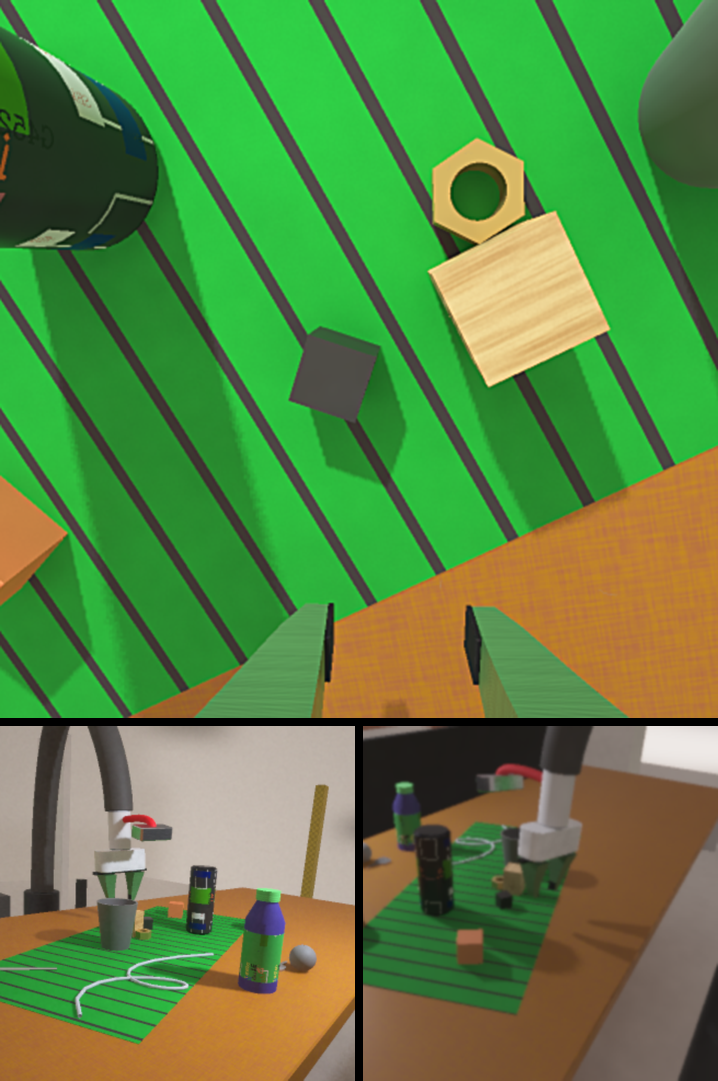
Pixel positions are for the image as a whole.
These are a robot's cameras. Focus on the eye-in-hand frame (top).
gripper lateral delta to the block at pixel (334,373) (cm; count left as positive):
1.9
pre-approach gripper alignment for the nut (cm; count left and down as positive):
-2.7, -12.7
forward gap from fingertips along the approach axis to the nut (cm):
3.0
